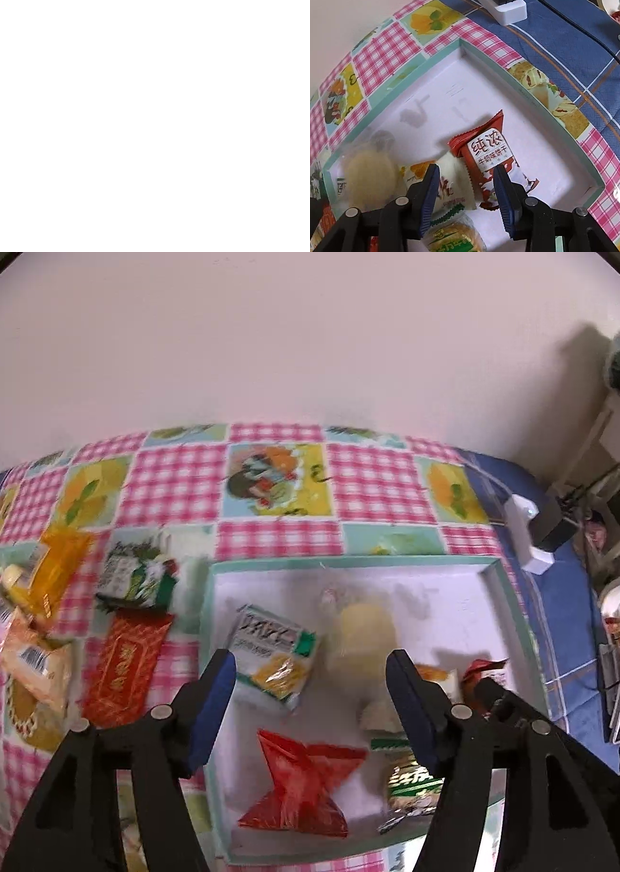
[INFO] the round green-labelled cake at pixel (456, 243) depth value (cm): 13.1
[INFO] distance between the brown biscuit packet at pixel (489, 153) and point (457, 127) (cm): 5.6
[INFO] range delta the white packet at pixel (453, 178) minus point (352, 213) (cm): 9.1
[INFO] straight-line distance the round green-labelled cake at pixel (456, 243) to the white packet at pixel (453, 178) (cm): 6.2
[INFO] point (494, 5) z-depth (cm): 20.5
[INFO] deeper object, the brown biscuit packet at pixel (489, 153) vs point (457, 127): point (457, 127)
